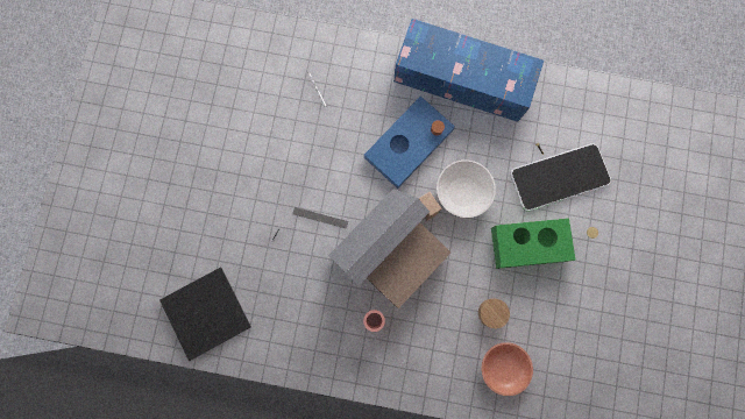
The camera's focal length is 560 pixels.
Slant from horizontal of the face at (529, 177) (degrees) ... 0°
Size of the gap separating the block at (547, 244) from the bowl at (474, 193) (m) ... 0.03 m
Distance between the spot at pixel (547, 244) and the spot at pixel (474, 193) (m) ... 0.14 m
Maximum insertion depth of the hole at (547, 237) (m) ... 0.02 m
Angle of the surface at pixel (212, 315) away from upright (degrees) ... 90°
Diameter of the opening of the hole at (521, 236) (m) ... 0.03 m
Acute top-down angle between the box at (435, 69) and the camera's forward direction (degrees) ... 72°
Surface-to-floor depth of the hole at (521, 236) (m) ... 0.03 m
